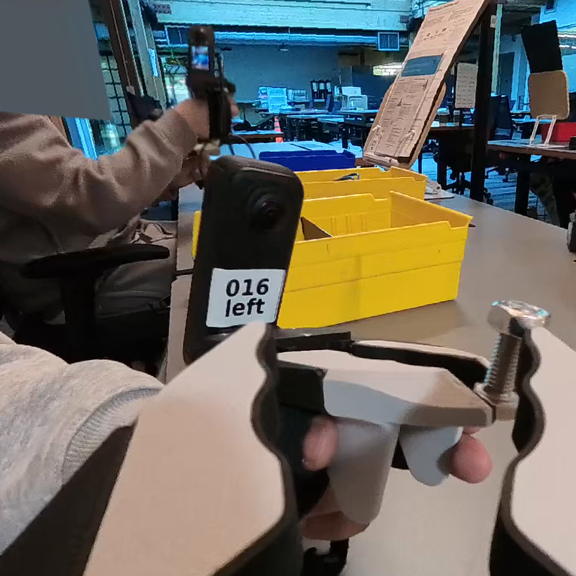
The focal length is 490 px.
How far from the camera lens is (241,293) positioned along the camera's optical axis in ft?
0.855

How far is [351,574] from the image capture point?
24.3cm

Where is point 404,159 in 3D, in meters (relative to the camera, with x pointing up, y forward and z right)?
(0.318, 1.272, 0.308)

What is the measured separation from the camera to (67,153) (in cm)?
98.8

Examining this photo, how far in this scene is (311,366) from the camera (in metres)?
0.173

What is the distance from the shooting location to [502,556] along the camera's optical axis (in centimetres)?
6.5

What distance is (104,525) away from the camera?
0.076 metres

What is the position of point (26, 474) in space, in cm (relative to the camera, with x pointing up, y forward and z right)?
(-9.6, 27.0, -12.5)

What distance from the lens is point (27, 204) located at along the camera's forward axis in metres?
0.965

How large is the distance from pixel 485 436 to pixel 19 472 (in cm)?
28.1

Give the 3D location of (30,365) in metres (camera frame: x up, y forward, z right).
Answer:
(-0.050, 0.328, -0.144)

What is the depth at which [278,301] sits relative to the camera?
0.273m

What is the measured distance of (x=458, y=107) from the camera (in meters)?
3.969
